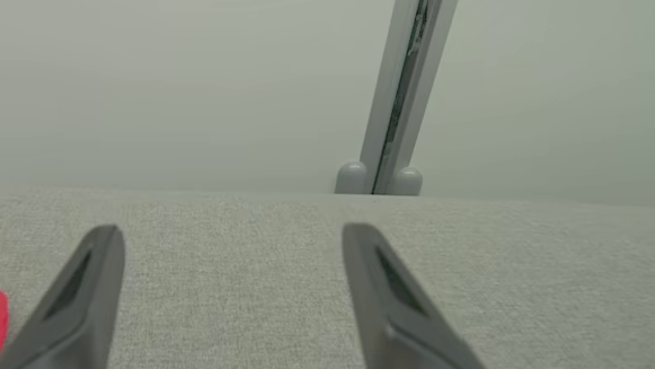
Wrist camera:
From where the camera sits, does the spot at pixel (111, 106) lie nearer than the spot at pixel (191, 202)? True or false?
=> False
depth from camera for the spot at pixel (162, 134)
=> About 68.4 cm
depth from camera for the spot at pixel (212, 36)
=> About 64.0 cm
